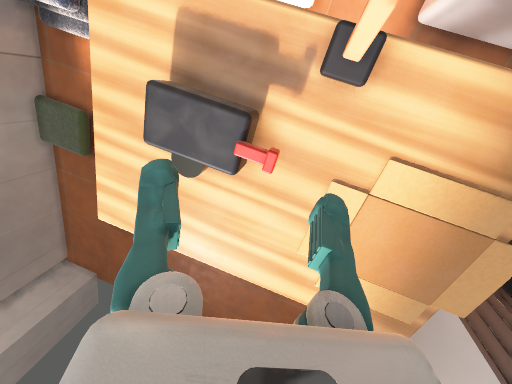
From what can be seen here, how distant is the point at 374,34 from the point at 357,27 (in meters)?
0.014

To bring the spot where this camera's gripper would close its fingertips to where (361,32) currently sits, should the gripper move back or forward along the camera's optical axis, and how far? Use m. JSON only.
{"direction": "forward", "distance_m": 0.058}

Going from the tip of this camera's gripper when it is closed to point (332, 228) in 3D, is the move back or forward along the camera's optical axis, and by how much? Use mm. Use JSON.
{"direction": "back", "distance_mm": 19}

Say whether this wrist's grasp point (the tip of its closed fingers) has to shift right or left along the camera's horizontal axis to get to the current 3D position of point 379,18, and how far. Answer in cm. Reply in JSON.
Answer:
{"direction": "right", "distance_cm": 9.2}

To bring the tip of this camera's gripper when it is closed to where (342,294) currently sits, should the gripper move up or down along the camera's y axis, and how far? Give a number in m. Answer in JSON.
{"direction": "down", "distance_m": 0.035}

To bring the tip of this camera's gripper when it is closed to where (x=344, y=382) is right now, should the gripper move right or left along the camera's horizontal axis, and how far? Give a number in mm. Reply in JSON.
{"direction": "right", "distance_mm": 20}

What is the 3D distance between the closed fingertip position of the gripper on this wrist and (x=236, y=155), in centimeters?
13.9

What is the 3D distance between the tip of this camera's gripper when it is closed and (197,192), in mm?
251

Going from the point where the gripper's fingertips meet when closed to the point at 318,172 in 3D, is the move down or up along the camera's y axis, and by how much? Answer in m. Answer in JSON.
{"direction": "up", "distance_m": 0.026}

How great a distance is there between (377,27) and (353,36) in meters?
0.022

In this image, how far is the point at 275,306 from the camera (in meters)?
1.405

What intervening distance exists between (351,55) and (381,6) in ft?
0.209

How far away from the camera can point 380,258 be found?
32.4 centimetres

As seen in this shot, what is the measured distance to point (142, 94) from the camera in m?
0.315

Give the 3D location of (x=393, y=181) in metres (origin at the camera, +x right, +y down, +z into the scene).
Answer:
(0.170, -0.013, 0.279)

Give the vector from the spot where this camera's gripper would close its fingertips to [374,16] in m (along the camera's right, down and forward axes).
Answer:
(0.088, -0.126, 0.038)

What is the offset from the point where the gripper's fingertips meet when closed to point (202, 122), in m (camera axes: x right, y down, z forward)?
(-0.057, -0.079, 0.133)

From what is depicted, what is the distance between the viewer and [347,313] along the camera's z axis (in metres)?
0.070

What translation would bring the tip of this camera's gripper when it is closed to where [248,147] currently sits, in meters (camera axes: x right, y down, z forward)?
(-0.004, -0.049, 0.124)

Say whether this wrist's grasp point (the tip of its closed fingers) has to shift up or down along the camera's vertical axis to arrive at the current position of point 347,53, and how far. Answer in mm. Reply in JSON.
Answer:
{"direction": "up", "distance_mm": 131}
